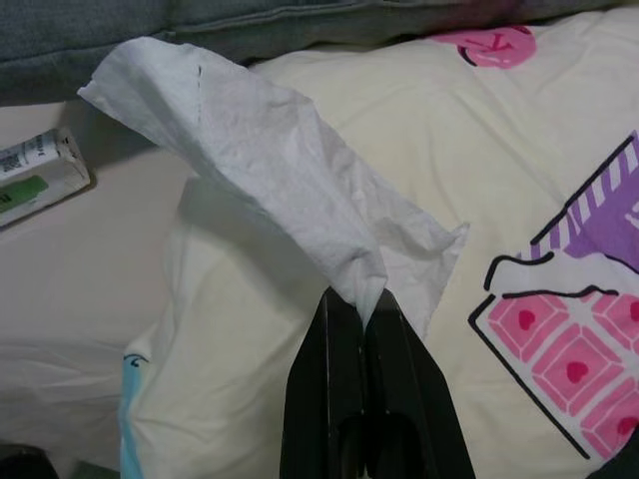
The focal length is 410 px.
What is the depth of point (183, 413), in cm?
17.6
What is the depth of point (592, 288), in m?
0.179
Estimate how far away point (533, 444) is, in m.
0.173
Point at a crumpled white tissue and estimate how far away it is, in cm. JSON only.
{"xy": [270, 189], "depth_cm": 9.5}
